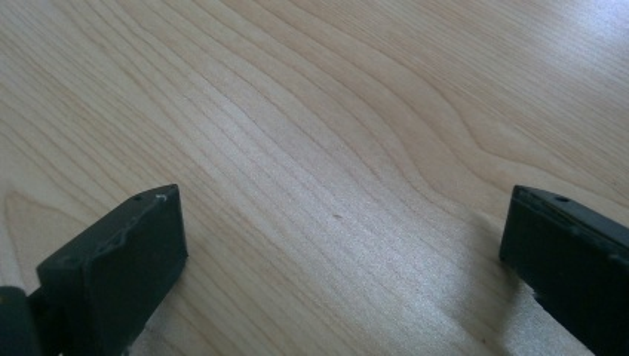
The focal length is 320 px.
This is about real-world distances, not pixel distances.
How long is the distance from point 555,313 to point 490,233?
0.033 metres

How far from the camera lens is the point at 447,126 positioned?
0.117 metres

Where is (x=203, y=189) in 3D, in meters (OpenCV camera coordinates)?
(-0.036, 0.004, 0.107)

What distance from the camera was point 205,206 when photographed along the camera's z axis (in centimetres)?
10.4

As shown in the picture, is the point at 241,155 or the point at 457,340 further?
the point at 241,155

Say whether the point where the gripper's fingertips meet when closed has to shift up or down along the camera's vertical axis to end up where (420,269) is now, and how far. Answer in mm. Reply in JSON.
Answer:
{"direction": "down", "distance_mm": 21}

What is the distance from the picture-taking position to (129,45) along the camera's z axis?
0.136 metres

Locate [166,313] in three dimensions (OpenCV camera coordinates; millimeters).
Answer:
(-41, 38, 90)

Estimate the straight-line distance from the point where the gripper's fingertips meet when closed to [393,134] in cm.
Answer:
3.0

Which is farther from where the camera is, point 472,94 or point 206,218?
point 472,94

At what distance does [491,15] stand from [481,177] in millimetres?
84

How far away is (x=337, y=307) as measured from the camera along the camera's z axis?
0.298 ft

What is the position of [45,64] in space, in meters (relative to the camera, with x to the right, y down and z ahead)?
(-0.111, -0.047, 0.132)

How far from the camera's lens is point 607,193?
0.105 metres

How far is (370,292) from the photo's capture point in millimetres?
92

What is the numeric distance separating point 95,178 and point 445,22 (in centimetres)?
15.2

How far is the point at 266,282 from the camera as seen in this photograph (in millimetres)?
94

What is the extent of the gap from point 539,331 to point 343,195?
0.217ft

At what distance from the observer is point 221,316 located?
0.295ft

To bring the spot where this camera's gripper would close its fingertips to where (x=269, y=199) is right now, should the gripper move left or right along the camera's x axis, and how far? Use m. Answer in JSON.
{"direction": "left", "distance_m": 0.023}

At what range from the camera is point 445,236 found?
99mm

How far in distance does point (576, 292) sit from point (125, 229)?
90 millimetres

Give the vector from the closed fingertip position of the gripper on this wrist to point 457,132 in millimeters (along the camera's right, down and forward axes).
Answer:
(43, -23, 3)

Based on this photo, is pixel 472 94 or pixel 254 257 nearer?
pixel 254 257

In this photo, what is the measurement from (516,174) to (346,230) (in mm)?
62
